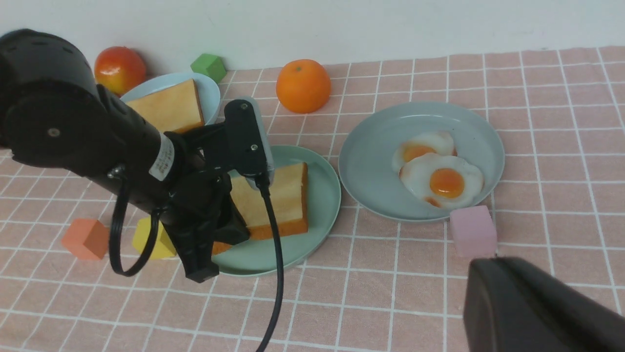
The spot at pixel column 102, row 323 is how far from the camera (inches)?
I'd say 18.7 inches.
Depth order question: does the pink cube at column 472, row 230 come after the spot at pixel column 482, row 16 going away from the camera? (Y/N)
N.
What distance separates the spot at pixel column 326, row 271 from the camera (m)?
It's roughly 0.461 meters from the lens.
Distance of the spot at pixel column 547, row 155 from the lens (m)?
It's about 0.496 meters away.
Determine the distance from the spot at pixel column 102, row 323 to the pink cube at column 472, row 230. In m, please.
Somewhere around 0.394 meters.
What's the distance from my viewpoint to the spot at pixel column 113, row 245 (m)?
It's 0.339 meters away.
